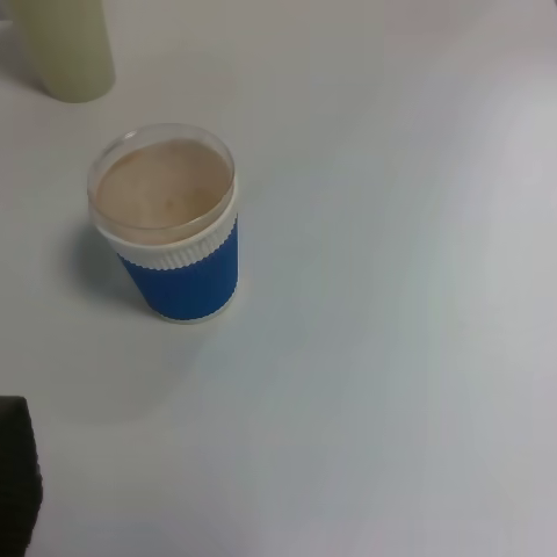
Q: Horizontal direction for moving the bottle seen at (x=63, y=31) to the cup? (left/right)
A: Right.
Q: So the gripper opens to 10 centimetres. Is the cup narrow enough for it? (yes/no)
A: Yes.
Q: The bottle won't move. To reach it, does the cup go up or down in the image?
A: Up.
